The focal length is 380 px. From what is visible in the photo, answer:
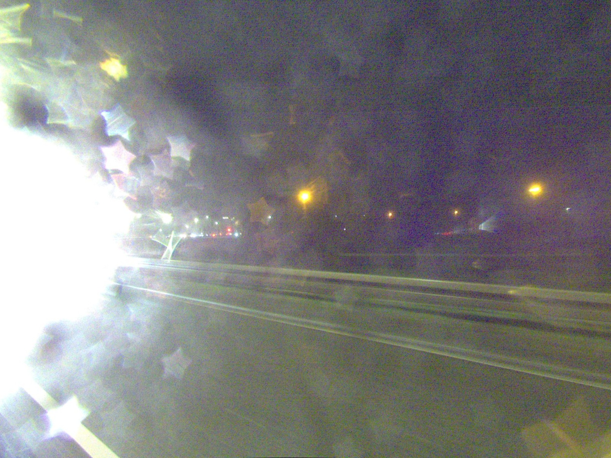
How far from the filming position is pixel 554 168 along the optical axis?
25.8ft

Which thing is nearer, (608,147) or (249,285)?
(608,147)

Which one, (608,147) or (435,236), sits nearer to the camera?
(608,147)

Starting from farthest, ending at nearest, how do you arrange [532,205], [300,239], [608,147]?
[300,239], [532,205], [608,147]

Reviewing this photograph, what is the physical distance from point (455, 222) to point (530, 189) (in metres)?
1.67

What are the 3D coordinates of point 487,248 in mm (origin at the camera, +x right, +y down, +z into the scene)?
(4034, 422, 8602)

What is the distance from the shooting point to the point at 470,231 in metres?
8.76

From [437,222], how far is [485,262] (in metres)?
1.98

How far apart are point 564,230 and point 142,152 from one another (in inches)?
325

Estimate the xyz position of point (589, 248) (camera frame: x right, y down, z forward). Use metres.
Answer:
(5.26, 0.35, 7.26)

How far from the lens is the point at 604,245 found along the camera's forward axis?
7399mm

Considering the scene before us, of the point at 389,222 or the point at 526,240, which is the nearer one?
the point at 526,240

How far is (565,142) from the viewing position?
25.4 ft

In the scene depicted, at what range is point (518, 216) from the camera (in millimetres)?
9316

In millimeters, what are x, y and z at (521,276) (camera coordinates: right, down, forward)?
(4396, 950, 7922)

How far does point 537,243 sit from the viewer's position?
8626mm

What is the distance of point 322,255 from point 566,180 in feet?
24.0

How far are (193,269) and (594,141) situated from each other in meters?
8.83

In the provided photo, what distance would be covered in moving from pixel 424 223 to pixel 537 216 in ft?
8.33

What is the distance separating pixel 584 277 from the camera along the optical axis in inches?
286

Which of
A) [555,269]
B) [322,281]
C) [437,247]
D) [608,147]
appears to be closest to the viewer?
[322,281]

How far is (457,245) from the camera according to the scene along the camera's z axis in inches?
355

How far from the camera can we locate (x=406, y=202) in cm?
1156
